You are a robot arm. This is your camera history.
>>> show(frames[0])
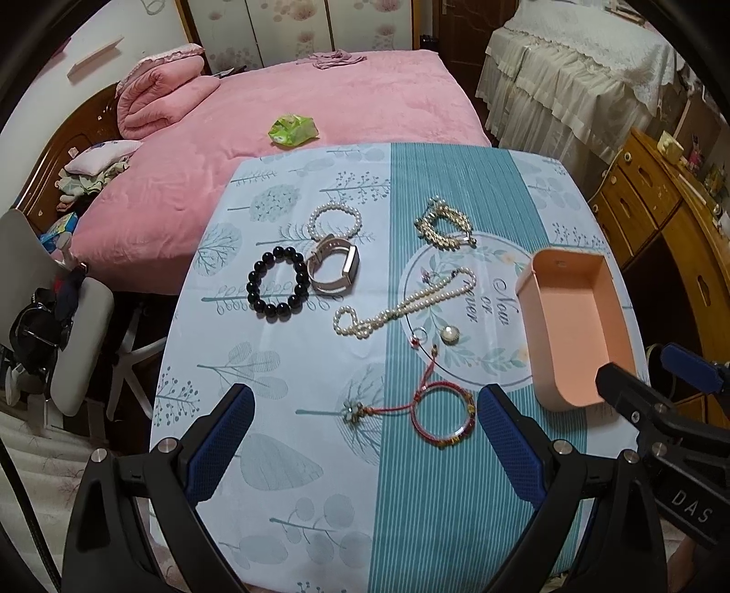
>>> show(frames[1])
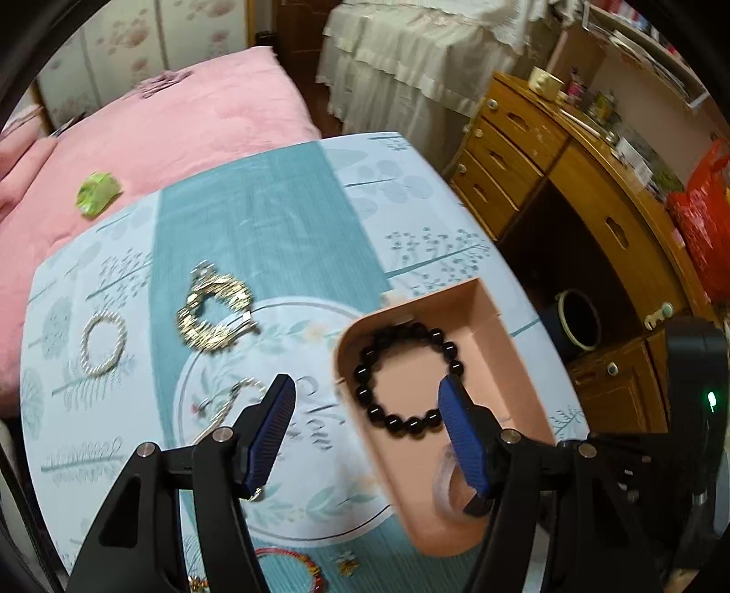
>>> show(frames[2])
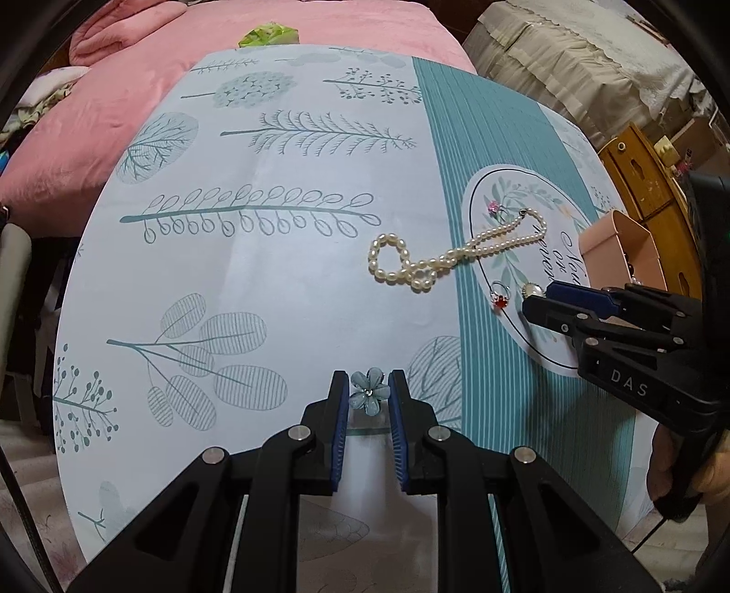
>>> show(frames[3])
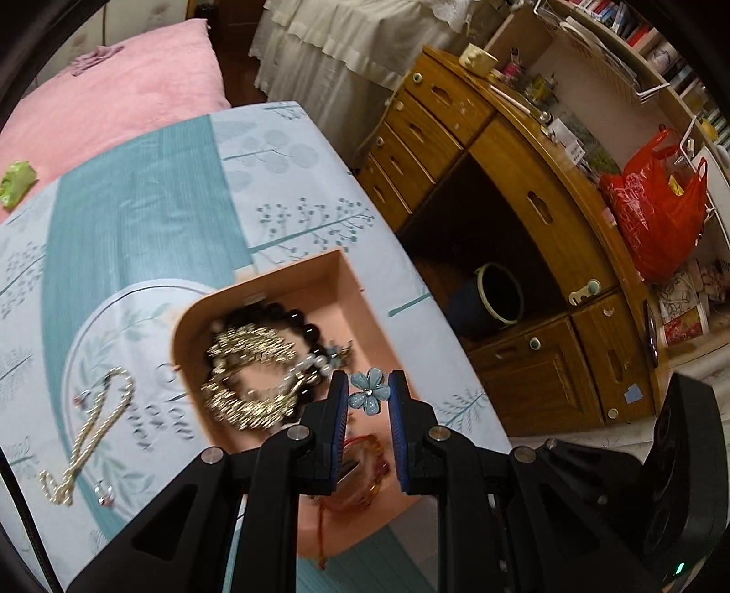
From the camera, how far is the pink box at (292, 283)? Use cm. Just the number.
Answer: 19.5
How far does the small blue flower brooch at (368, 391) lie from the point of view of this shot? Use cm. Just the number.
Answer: 13.0
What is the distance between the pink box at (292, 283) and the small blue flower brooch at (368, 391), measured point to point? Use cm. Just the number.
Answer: 10.1
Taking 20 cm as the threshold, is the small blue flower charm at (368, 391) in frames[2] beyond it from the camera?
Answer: No.
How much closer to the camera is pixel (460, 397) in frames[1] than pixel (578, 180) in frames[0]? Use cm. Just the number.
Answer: 73.6
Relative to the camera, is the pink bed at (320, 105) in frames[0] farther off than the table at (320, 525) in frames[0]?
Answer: Yes.
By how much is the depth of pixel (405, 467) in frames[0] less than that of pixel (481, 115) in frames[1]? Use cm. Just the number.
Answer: 47.0
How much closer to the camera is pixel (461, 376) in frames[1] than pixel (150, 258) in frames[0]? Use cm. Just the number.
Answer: 42.6
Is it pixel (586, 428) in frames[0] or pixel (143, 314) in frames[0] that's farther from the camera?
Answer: pixel (143, 314) in frames[0]
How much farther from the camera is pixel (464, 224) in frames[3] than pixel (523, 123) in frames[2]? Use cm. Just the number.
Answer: 82.2
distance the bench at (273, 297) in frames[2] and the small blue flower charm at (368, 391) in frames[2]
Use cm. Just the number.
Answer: 7.2
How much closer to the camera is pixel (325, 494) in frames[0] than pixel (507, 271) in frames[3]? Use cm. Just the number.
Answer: 76.2
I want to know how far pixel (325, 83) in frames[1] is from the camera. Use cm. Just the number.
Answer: 168.9
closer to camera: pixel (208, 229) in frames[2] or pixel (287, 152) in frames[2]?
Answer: pixel (208, 229) in frames[2]
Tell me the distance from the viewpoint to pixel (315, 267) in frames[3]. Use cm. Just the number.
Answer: 19.4
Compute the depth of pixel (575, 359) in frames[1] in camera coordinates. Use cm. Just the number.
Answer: 78.2
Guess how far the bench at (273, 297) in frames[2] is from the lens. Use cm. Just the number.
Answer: 14.9
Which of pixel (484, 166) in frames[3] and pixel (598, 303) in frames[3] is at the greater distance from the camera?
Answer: pixel (484, 166) in frames[3]
